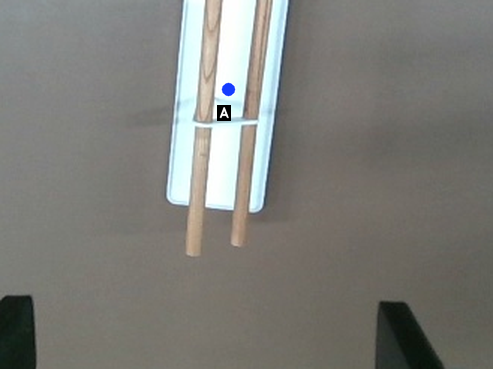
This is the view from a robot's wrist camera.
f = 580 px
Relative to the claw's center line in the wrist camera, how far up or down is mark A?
52 mm up.

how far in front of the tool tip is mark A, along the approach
About 388 mm.

